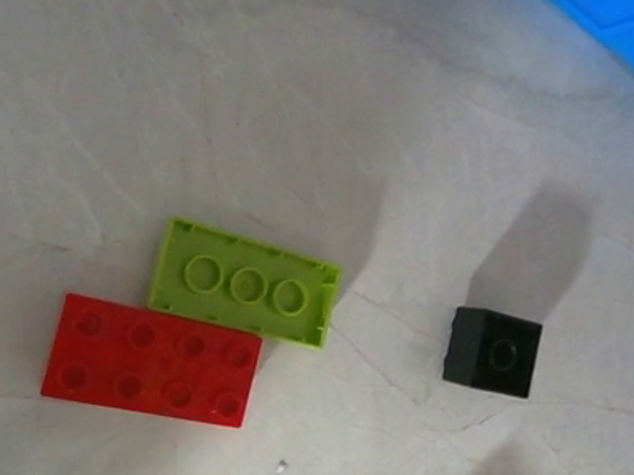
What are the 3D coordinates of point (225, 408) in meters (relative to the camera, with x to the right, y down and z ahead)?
(-0.030, 0.056, 0.208)

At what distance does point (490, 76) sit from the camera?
28.3 cm

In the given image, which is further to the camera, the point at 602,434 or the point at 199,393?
the point at 602,434

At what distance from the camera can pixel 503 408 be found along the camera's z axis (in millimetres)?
279

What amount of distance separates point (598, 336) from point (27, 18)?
27.3 cm

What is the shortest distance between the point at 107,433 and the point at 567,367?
0.206m

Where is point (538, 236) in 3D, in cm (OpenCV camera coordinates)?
(10.1, 0.0, 29.1)

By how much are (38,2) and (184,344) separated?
0.117 meters

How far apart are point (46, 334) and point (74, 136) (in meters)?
0.065

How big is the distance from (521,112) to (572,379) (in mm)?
127

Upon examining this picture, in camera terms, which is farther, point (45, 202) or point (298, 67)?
point (298, 67)

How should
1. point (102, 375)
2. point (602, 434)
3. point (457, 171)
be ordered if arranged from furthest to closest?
point (602, 434)
point (457, 171)
point (102, 375)

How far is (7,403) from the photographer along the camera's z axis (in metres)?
0.201

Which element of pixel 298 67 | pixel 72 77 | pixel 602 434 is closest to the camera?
pixel 72 77

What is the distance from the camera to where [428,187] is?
0.879ft

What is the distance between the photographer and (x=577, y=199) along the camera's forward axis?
30.2 centimetres

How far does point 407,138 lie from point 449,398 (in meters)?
0.111

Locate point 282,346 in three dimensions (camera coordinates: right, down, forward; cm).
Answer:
(-1.3, 4.1, 23.9)

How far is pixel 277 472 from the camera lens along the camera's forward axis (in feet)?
0.774

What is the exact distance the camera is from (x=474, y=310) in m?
0.255

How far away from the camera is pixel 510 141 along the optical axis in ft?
0.940

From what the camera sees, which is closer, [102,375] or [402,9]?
[102,375]

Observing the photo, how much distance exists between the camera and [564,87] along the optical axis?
0.986ft
